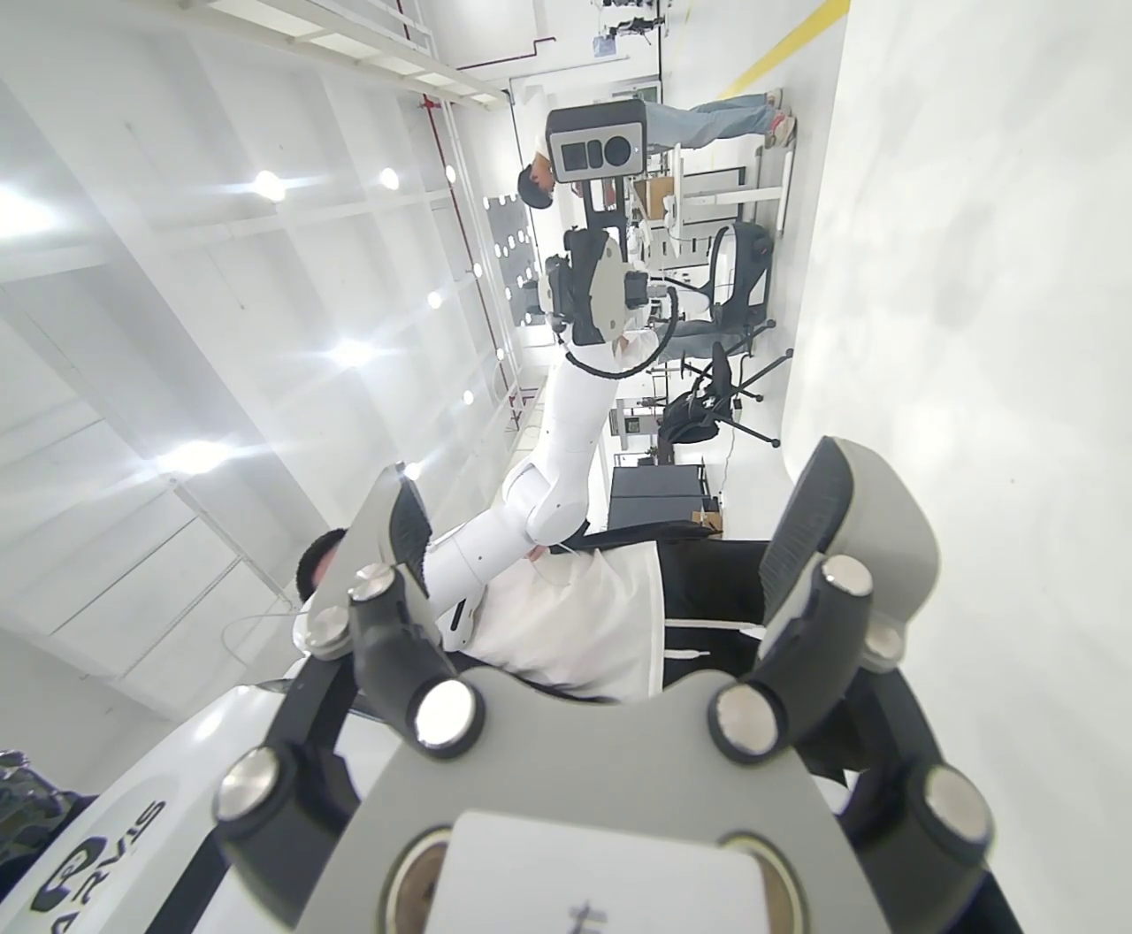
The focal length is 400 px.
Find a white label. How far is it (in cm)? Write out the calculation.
Pixel: (513, 874)
Opposite edges: (442, 872), (760, 872)
Span in the image = 760 - 442 = 318 px
True span ≈ 3.6 cm
Depth = focal length * true span / span in the image = 400 * 3.6 / 318 = 4.5 cm
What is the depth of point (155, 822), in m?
0.267
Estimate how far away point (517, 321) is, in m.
5.937
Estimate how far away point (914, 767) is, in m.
0.063
